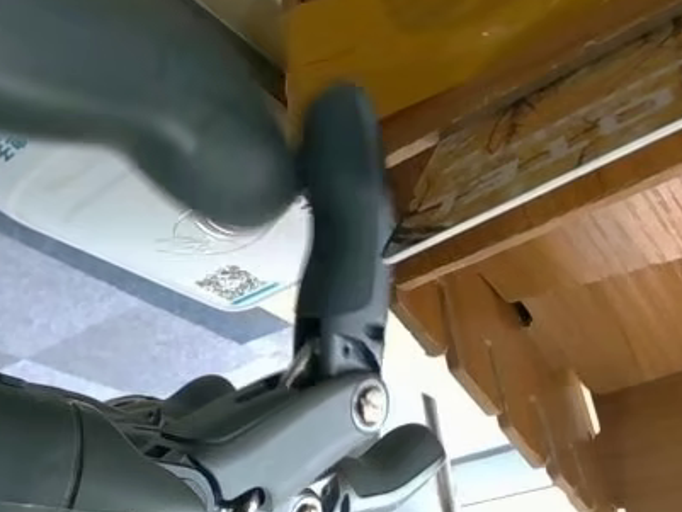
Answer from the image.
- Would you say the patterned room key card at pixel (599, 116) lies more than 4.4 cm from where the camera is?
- Yes
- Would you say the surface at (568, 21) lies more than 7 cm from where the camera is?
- Yes
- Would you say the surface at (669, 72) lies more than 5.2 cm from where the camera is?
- Yes
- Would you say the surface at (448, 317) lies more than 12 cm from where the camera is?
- Yes
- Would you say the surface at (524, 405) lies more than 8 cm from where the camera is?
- Yes
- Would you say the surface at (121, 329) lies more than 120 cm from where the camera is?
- Yes
